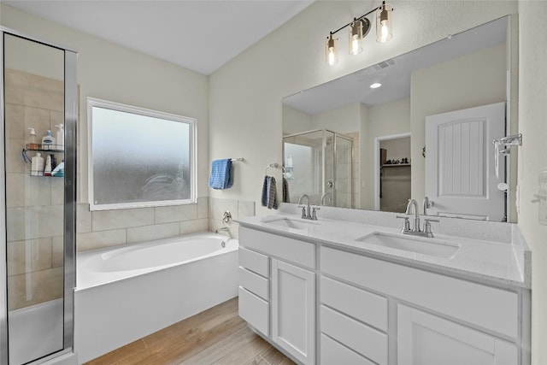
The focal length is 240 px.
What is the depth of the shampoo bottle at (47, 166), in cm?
167.0
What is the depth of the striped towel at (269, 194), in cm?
233.0
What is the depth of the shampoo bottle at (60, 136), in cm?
162.7
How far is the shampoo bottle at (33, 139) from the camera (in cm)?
162.1
